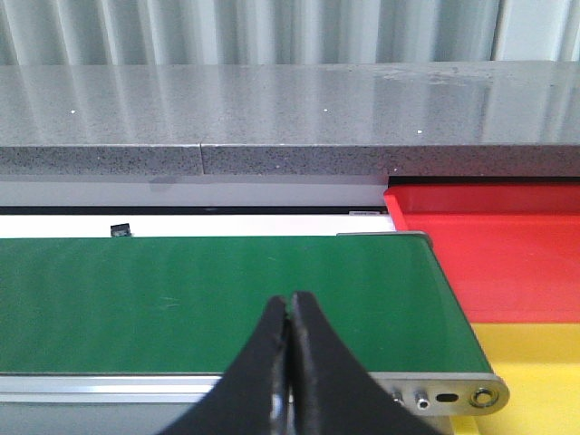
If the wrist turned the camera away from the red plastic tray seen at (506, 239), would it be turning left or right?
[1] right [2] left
2
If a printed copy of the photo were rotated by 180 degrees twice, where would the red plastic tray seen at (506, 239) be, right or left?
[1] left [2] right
2
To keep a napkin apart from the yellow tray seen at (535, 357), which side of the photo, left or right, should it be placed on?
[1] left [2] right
1
